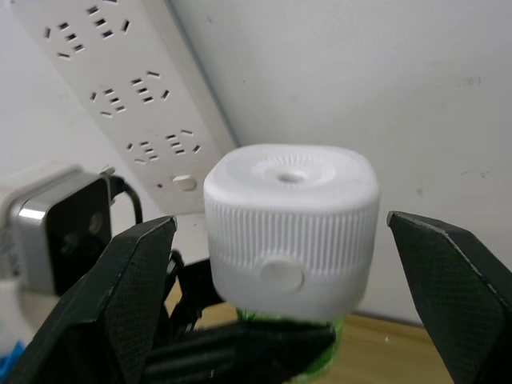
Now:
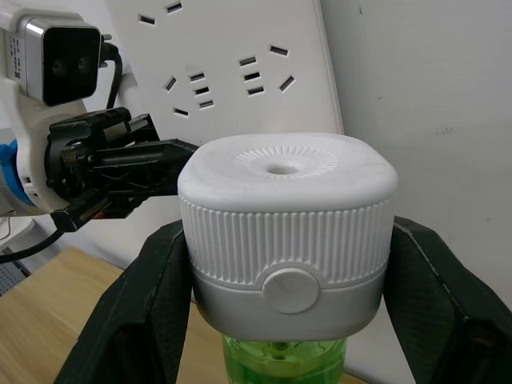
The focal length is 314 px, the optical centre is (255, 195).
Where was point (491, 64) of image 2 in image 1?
[307, 44]
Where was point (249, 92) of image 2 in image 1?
[139, 92]
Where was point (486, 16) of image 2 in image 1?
[293, 11]
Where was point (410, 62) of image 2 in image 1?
[257, 48]
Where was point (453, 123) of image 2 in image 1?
[299, 89]
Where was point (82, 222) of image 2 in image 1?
moved
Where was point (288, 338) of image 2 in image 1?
moved
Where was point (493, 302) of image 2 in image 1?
on the gripper
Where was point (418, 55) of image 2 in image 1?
[260, 43]
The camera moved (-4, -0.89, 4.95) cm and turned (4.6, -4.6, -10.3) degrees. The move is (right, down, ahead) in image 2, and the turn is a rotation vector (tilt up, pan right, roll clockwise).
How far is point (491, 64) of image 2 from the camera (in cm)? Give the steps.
In image 1: (307, 44)
Lens distortion: too large to triangulate
Depth by eye ≈ 12.5 cm
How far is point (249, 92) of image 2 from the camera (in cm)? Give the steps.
In image 1: (139, 92)
Lens distortion: small
Corrected for the turn = (139, 92) rotated by (-4.6, 4.6, 10.3) degrees = (186, 105)
Parallax in x = 186 − 249 = -63 px
Pixels from centre = 186 − 255 = -69 px
Depth = (focal length × move right − pixels from centre × move ahead) / parallax = (314 × (-4) − (-69) × 4.95) / (-63) = (-1256 − (-341.55)) / (-63) = -914.45 / (-63) = 14.5 cm
